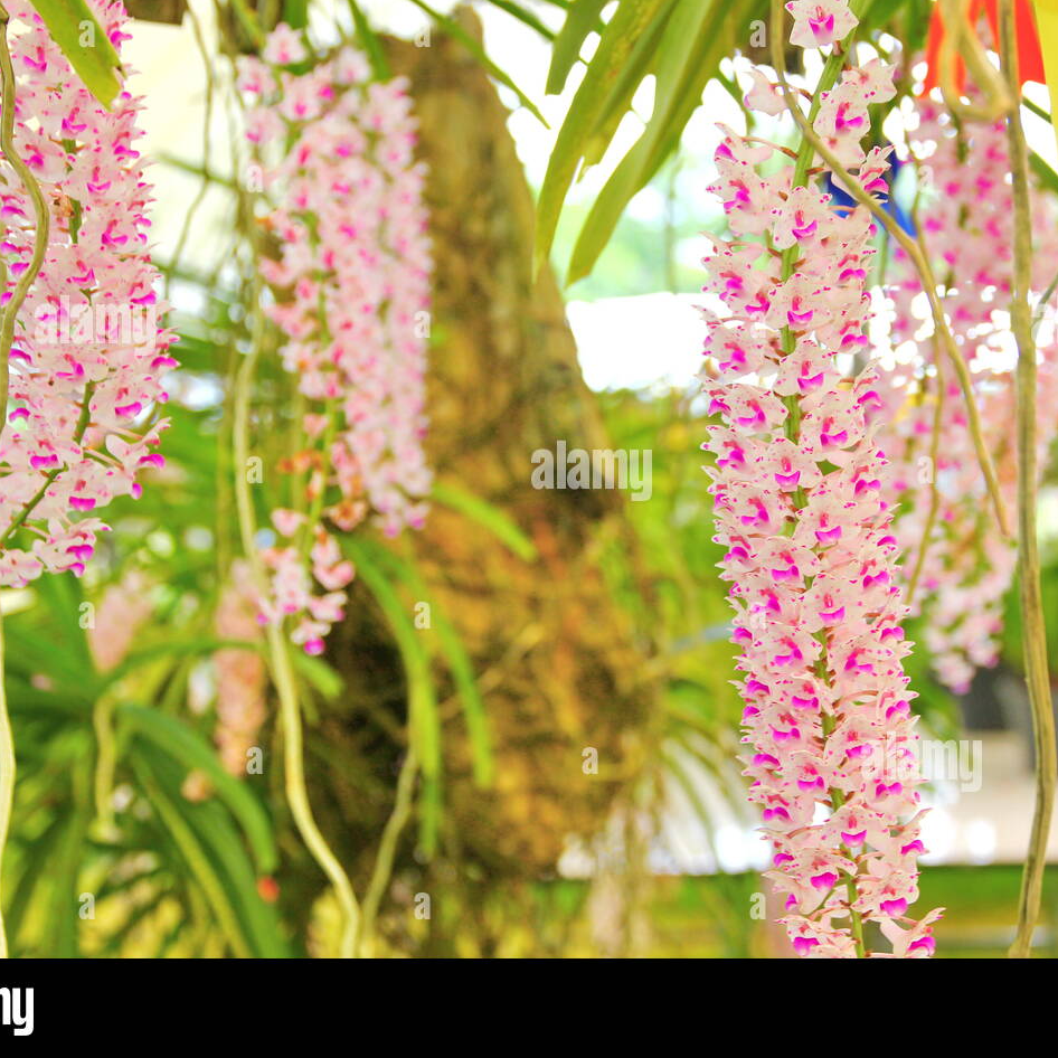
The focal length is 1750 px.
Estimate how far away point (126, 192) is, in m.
0.81
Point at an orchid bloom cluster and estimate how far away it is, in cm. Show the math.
Location: (343, 311)
Opposite edges: (321, 646), (339, 53)
Size in pixels = √((339 − 321)² + (646 − 53)²) = 593 px
Physical size ≈ 36.6 cm
Depth = focal length × physical size / size in pixels = 1750 × 36.6 / 593 = 108.0 cm
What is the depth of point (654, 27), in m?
0.83
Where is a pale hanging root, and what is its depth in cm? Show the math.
Location: (285, 676)
Opposite edges: (256, 280), (343, 955)
Size in pixels = √((343 − 256)² + (955 − 280)²) = 681 px
Physical size ≈ 37.0 cm
Depth = focal length × physical size / size in pixels = 1750 × 37.0 / 681 = 95.1 cm
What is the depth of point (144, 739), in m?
1.23
